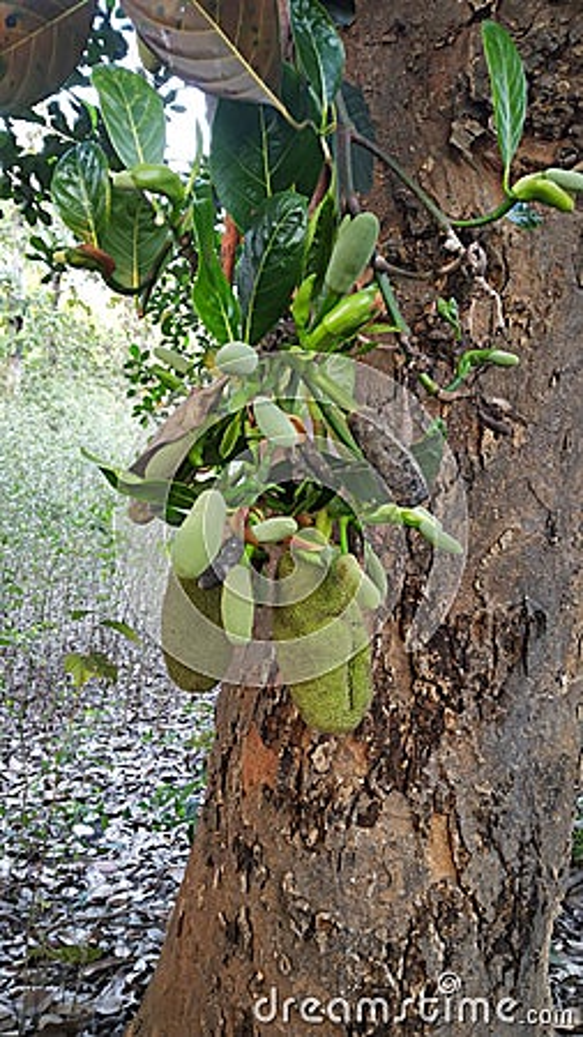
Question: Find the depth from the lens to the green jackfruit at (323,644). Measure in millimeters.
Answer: I'd estimate 1155 mm.

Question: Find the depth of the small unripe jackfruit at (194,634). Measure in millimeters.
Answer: I'd estimate 1193 mm.

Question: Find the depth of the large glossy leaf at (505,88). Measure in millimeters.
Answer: I'd estimate 1164 mm.

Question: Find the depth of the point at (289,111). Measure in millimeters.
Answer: I'd estimate 1200 mm.

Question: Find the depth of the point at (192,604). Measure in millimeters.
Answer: I'd estimate 1183 mm.

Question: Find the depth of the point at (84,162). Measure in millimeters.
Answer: I'd estimate 1196 mm.

